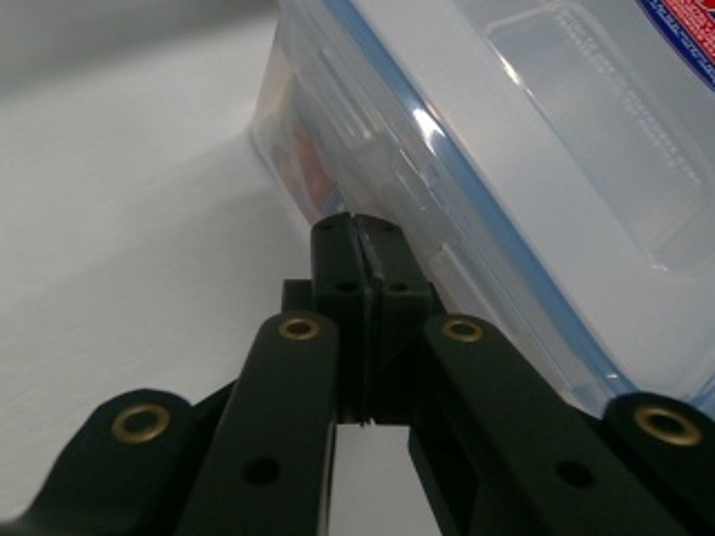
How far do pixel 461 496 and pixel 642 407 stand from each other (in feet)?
0.09

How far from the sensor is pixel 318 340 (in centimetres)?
7.3

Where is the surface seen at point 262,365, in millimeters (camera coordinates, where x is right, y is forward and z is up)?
(-13, 67, -14)

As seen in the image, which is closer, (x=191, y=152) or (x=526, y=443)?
(x=526, y=443)

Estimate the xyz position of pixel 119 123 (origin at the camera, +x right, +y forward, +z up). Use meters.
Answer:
(-0.074, 0.144, 0.045)

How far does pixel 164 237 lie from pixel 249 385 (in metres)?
0.09

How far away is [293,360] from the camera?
0.07 metres

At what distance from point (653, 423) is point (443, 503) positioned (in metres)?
0.03

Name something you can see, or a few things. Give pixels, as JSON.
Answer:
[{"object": "clear box", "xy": [537, 168]}]

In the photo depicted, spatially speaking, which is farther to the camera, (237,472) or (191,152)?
(191,152)

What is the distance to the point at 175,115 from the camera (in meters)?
0.15

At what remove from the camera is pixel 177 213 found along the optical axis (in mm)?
143

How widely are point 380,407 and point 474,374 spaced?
0.080ft

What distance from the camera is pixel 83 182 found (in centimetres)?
13.5

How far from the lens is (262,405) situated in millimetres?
60

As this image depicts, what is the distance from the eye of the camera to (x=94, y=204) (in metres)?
0.13

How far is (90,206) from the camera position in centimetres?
13.3

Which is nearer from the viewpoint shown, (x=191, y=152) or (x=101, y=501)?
(x=101, y=501)
